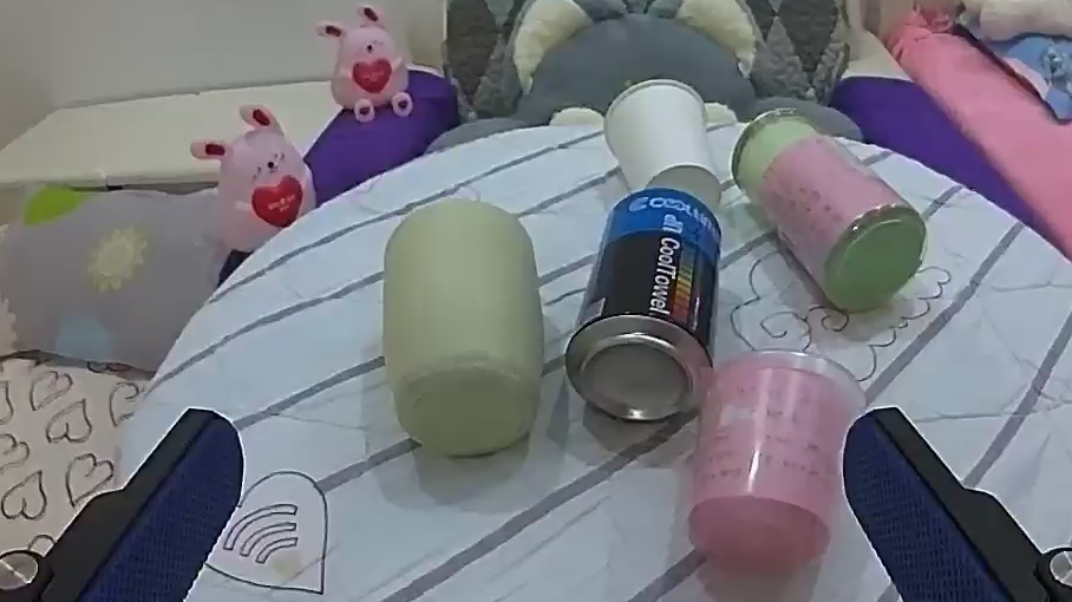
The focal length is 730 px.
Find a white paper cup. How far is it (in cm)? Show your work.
Location: (658, 138)
Opposite edges: (615, 159), (707, 139)
Apparent size = √((707 - 615)² + (159 - 139)²) = 94 px
Physical size ≈ 6.0 cm
Distance = focal length × physical size / apparent size = 730 × 6.0 / 94 = 46.6 cm
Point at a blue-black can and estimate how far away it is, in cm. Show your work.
Location: (649, 315)
Opposite edges: (588, 286), (715, 324)
Apparent size = √((715 - 588)² + (324 - 286)²) = 133 px
Physical size ≈ 5.8 cm
Distance = focal length × physical size / apparent size = 730 × 5.8 / 133 = 31.8 cm
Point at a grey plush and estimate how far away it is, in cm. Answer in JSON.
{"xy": [638, 44], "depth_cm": 100.7}
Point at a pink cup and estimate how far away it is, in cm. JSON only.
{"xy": [767, 457], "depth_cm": 22.9}
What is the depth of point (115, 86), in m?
1.532
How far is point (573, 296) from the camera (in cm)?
40.0
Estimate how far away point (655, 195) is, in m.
0.372
